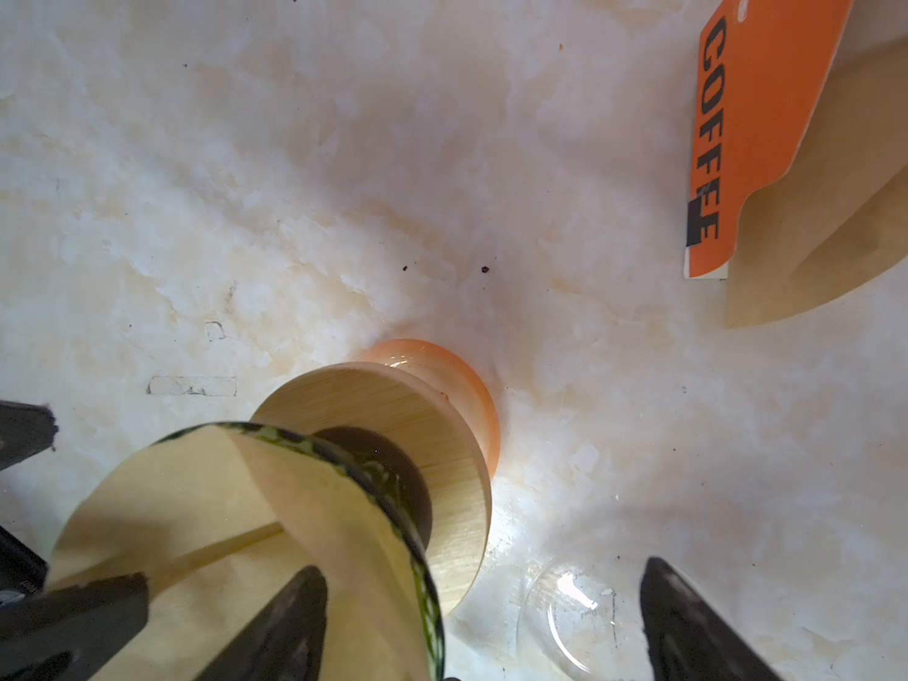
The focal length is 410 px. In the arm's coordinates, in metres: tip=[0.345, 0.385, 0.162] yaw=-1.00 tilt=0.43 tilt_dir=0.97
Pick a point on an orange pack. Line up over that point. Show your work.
Orange pack: pixel (769, 41)
Going straight down, the gripper lands at: (521, 423)
Error right in the picture ≈ 0.091 m
Error up in the picture ≈ 0.146 m
Picture right, in the arm's axes = (cos(yaw), sin(yaw)) = (cos(-1.00), sin(-1.00)) = (0.540, -0.841)
Picture up, in the arm's axes = (-sin(yaw), cos(yaw)) = (0.841, 0.540)
Move = error right · picture right + error up · picture up = 0.091 · (0.540, -0.841) + 0.146 · (0.841, 0.540) = (0.172, 0.002) m
New position = tip + move = (0.345, 0.385) + (0.172, 0.002) = (0.517, 0.387) m
Distance to move = √(0.172² + 0.002²) = 0.172 m
Lined up to begin with (within 0.02 m)? 0.172 ≥ 0.02, so no
